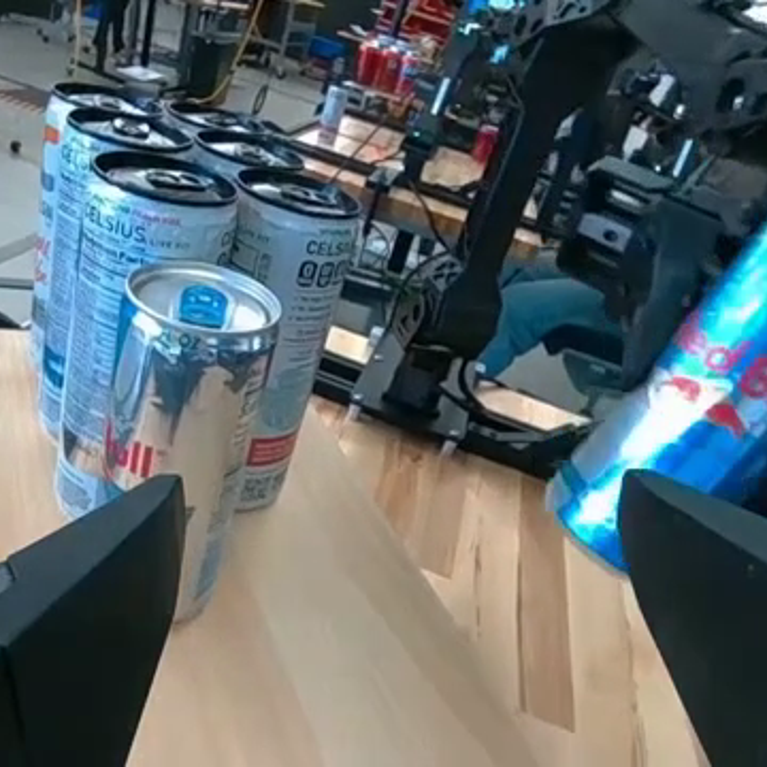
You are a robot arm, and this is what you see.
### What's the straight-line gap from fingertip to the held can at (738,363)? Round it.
16cm

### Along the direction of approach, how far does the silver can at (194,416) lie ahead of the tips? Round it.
11cm

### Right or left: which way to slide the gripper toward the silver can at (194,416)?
left

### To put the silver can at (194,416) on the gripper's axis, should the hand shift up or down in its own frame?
down

